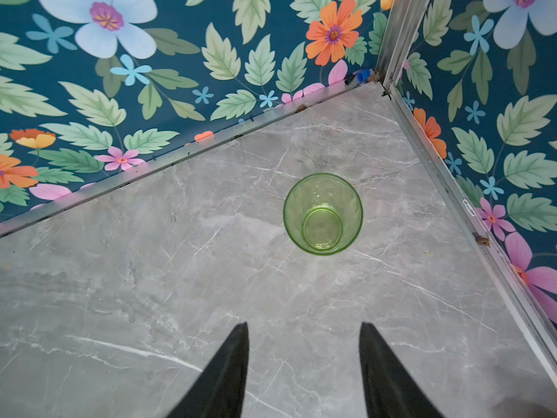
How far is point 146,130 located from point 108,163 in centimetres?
9.1

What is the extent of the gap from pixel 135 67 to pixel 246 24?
0.140 meters

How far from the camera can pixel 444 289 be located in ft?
0.924

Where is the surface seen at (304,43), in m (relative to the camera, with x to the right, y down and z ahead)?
(0.039, -0.221, 0.327)

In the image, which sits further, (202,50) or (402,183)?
(402,183)

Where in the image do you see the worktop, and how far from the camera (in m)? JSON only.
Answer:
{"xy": [133, 289], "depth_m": 0.353}

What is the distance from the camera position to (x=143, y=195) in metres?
0.389

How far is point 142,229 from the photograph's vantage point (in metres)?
0.375

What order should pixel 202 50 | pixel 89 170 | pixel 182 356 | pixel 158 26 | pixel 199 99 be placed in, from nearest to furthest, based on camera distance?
1. pixel 158 26
2. pixel 202 50
3. pixel 182 356
4. pixel 199 99
5. pixel 89 170

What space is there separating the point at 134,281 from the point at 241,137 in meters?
0.252

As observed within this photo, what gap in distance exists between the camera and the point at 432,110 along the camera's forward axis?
0.359 meters

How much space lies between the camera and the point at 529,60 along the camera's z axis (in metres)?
0.205

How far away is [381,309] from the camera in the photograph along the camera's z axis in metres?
0.289

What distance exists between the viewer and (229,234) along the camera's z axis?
0.349 m

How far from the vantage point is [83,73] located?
28.1 centimetres

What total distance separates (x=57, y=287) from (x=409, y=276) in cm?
49.2

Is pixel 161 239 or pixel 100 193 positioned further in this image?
pixel 100 193

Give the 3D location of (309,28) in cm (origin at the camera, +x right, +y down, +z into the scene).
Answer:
(4.3, -23.0, 30.9)

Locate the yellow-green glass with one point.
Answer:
(323, 213)
